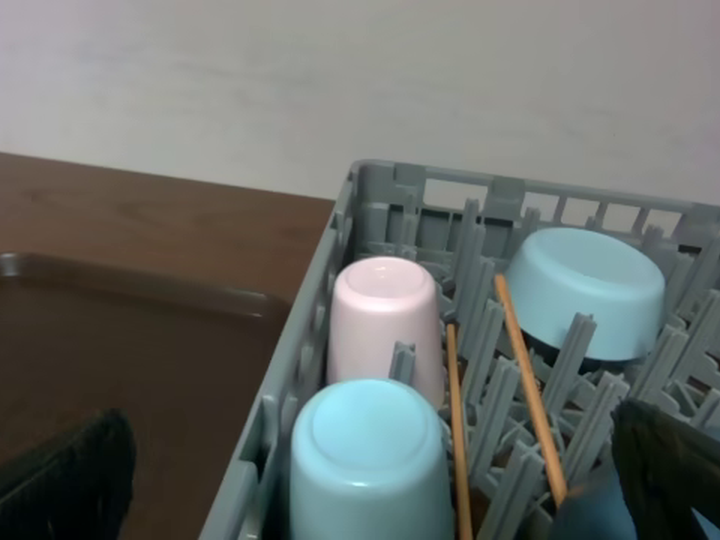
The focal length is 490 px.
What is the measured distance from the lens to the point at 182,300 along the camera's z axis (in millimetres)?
406

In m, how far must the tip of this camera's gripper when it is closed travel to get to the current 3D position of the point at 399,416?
0.095

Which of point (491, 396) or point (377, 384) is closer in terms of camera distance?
point (377, 384)

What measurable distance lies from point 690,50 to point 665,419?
22.52 inches

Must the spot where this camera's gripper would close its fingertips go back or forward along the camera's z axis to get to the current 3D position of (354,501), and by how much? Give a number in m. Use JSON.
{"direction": "forward", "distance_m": 0.067}

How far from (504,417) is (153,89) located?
0.561 metres

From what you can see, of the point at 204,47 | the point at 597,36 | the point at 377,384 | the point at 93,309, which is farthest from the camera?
the point at 204,47

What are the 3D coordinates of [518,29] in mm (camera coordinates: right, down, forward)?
(169, -256, 513)

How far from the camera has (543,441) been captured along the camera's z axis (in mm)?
258

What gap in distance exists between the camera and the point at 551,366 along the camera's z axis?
1.114 feet

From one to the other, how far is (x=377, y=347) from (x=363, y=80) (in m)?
0.396

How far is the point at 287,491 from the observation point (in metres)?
0.193

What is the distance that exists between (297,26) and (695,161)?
47.8 cm

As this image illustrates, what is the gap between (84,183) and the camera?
59.7cm

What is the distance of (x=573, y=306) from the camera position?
318 millimetres

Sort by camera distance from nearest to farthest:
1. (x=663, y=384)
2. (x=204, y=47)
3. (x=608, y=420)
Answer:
(x=608, y=420), (x=663, y=384), (x=204, y=47)

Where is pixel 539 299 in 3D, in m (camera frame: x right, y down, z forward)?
(0.123, 0.020, 0.332)

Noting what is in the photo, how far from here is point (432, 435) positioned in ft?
0.588

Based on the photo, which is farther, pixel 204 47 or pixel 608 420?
pixel 204 47

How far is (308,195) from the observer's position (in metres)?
0.637

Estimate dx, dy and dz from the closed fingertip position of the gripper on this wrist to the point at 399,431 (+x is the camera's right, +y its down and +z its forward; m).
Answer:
(0.014, 0.025, 0.085)

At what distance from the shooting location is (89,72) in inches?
23.59

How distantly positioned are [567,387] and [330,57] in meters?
0.433

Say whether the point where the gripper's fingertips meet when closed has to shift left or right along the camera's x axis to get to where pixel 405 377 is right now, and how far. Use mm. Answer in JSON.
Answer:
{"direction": "right", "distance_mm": 24}

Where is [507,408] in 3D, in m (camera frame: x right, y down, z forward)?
(0.078, 0.074, 0.257)

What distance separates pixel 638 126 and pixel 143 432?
0.571 m

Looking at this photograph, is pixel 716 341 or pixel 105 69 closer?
pixel 716 341
